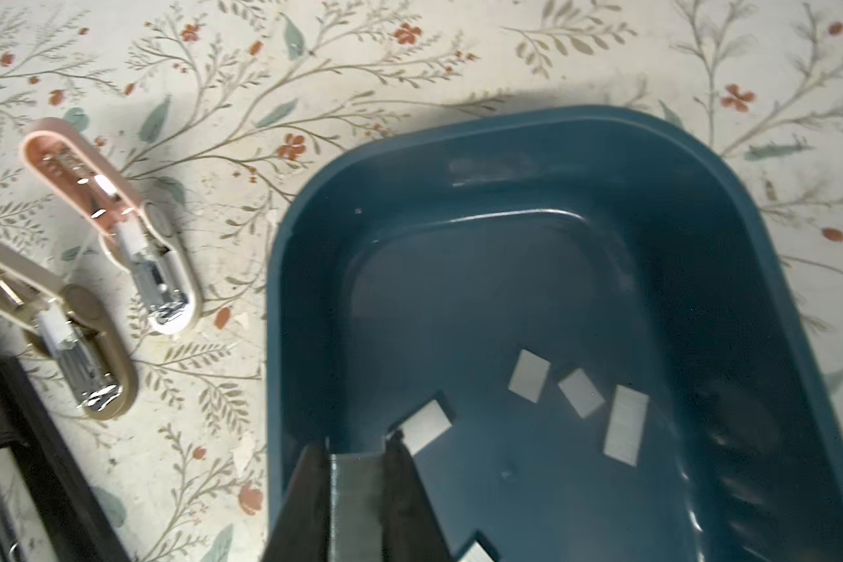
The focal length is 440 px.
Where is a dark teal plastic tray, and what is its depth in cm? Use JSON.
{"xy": [705, 190], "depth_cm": 15.1}
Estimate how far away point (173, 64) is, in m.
0.277
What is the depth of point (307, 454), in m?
0.089
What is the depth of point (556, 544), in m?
0.175
